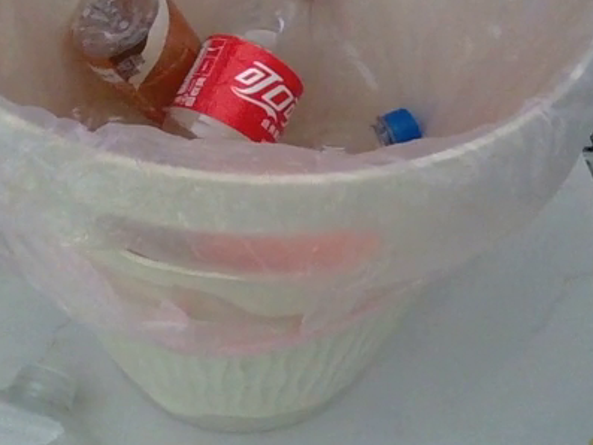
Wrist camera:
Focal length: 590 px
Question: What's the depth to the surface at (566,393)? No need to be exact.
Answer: 44 centimetres

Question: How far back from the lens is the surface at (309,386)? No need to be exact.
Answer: 33 centimetres

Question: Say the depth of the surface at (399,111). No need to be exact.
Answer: 38 centimetres

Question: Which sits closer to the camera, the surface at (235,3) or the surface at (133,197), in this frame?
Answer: the surface at (133,197)

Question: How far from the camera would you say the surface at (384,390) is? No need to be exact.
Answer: 43 centimetres

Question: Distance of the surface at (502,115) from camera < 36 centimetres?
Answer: yes

